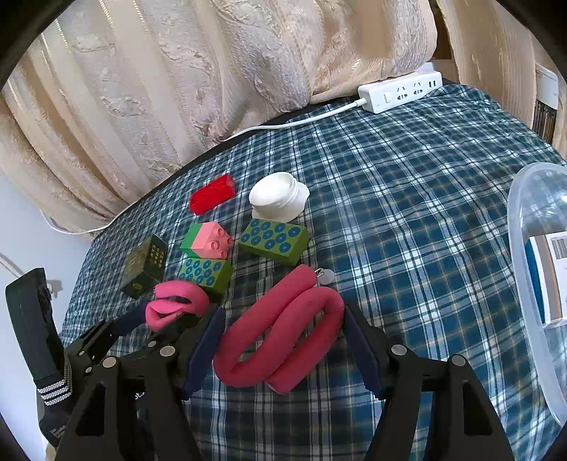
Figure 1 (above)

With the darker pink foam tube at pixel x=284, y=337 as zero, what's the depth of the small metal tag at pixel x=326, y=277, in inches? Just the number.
2.2

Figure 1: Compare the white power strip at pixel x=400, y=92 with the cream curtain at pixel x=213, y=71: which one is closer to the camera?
white power strip

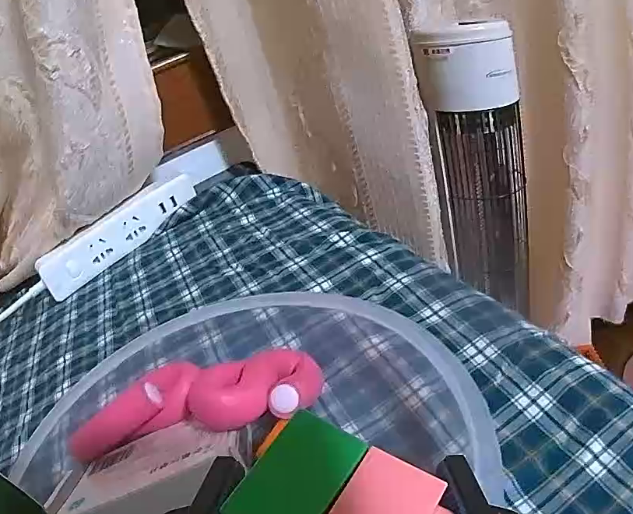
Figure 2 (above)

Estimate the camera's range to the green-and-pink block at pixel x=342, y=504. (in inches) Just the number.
3.4

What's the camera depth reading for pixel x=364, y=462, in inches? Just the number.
3.7

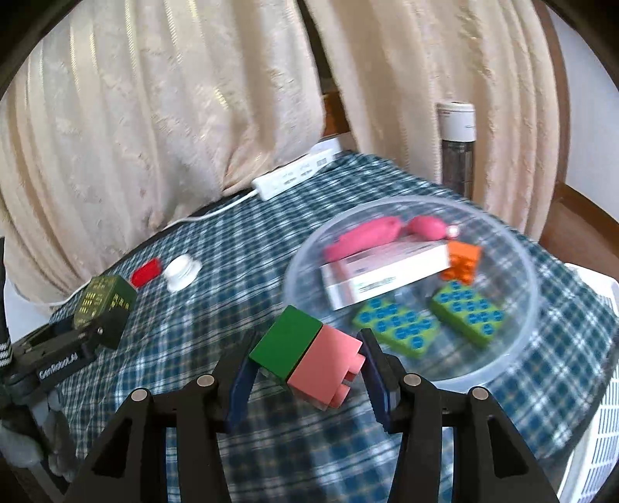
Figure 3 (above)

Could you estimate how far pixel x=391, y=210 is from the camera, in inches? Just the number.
10.5

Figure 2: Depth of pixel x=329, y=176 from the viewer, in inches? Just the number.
23.2

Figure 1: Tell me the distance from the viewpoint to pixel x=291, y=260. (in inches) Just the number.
6.6

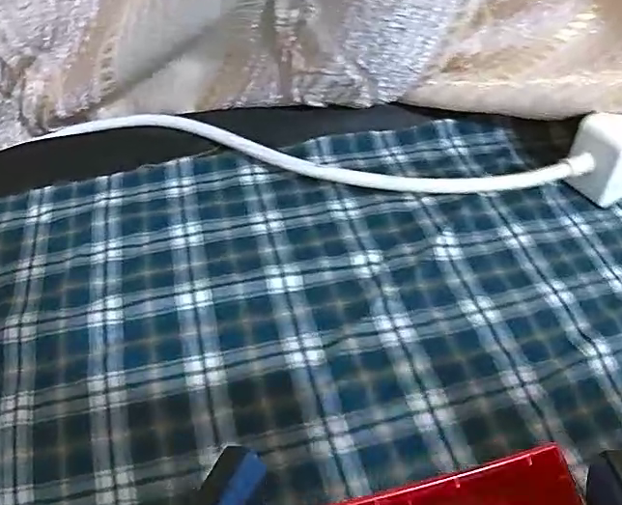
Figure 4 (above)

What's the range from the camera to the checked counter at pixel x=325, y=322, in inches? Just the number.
9.2

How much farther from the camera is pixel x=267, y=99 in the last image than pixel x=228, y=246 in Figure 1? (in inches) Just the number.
4.5

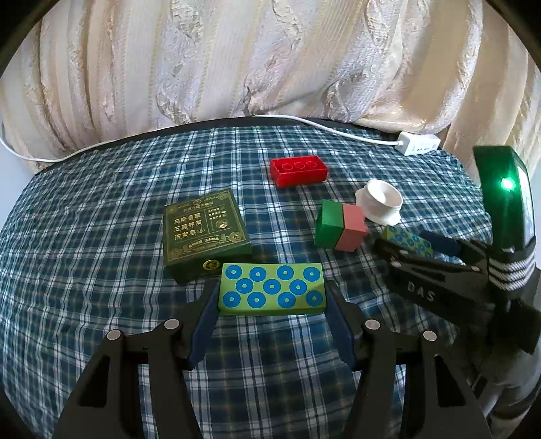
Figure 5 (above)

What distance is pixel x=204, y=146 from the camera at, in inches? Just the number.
11.7

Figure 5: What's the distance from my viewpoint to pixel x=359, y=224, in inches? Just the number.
6.6

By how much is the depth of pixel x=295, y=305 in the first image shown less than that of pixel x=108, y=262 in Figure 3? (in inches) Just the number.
15.8

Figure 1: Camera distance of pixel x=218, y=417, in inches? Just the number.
4.9

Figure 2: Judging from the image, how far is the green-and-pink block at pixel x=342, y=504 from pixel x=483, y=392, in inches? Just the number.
5.0

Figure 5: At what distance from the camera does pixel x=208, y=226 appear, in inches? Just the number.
6.1

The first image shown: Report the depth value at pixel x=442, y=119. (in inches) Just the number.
7.9

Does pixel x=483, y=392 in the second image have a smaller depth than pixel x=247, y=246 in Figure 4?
Yep.

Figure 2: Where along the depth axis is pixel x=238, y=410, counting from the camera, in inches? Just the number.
6.6

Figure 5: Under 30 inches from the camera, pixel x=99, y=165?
Yep.

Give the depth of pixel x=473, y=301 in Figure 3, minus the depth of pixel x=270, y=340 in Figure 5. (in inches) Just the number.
0.9

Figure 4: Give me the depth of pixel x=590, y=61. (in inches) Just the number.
11.7

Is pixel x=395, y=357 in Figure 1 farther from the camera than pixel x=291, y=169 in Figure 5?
Nope.

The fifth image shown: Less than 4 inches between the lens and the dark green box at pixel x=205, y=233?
Nope.

